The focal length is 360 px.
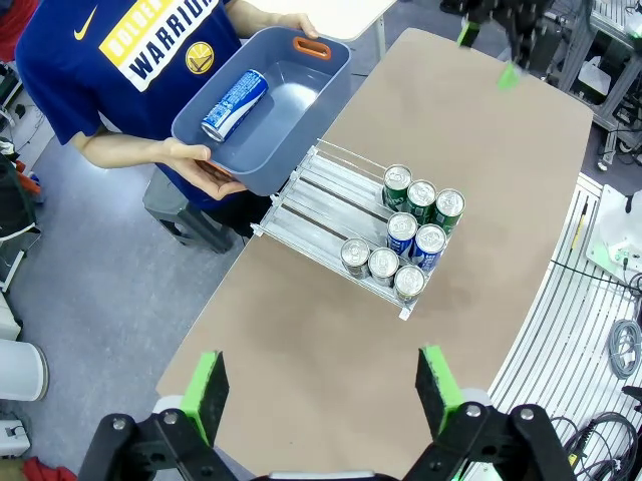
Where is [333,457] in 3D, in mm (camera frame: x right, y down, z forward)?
(21, 422, 629)

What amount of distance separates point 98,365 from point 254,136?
1758 mm

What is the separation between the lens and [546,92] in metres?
0.79

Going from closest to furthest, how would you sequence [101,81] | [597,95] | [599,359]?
[101,81], [599,359], [597,95]

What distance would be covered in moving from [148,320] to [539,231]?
69.17 inches

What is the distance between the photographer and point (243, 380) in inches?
27.69

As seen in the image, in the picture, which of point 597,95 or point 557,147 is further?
point 597,95

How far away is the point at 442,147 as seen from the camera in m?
0.78

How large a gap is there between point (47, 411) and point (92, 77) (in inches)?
85.89

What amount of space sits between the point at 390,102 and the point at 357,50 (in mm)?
1492

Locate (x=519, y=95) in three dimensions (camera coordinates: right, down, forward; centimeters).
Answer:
(51.3, -38.7, 79.5)

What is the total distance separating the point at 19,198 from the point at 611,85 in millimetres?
3360

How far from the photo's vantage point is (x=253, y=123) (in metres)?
0.60

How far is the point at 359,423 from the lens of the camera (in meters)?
0.64

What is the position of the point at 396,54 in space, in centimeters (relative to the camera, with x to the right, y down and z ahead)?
(20.3, -52.1, 89.1)

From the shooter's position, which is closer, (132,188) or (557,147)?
(557,147)

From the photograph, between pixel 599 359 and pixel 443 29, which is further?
pixel 443 29

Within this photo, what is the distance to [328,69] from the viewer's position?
59.2cm

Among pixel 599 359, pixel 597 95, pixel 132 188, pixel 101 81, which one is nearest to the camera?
pixel 101 81

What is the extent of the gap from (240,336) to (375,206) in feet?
1.30

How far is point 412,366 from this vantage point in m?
0.66

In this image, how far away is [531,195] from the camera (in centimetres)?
71.6

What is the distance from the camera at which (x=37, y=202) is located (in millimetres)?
2103
